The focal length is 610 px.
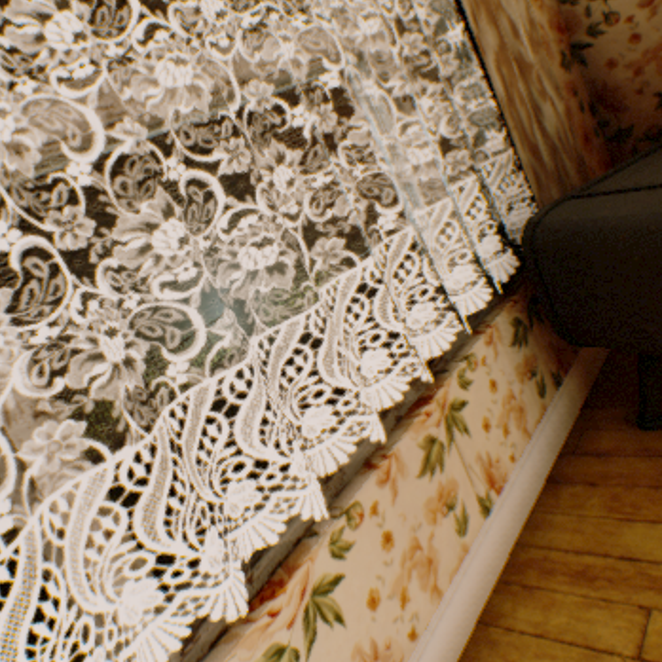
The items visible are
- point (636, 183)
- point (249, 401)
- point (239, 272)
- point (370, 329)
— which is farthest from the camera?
point (239, 272)

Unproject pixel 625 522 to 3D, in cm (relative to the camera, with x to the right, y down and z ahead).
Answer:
(92, 61, 215)

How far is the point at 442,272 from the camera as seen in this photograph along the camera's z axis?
2426 millimetres

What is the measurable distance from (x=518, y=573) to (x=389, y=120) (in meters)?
1.60

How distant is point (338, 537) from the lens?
62.4 inches

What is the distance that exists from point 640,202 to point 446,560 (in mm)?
1204

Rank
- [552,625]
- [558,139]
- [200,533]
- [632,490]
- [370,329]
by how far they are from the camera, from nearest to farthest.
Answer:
1. [552,625]
2. [632,490]
3. [558,139]
4. [200,533]
5. [370,329]

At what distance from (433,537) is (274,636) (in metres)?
0.67

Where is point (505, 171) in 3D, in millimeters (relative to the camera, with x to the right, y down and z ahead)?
(801, -764, 2995)

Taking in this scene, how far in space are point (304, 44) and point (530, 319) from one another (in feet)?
4.73

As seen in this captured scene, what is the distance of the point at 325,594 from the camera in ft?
4.99

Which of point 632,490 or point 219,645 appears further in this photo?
point 632,490

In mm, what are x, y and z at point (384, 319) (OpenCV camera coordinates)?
(1430, -385, 18433)

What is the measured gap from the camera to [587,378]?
2959 mm

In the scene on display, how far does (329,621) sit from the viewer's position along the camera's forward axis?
1520 mm

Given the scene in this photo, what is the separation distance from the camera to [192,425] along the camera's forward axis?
1658 centimetres

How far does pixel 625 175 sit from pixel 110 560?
6.76 feet

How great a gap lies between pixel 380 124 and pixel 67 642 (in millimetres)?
10504

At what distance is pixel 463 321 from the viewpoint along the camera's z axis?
234 centimetres

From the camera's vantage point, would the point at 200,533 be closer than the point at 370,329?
Yes

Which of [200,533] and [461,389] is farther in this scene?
[200,533]

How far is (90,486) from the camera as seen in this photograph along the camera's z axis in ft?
3.88

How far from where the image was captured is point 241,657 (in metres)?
1.31
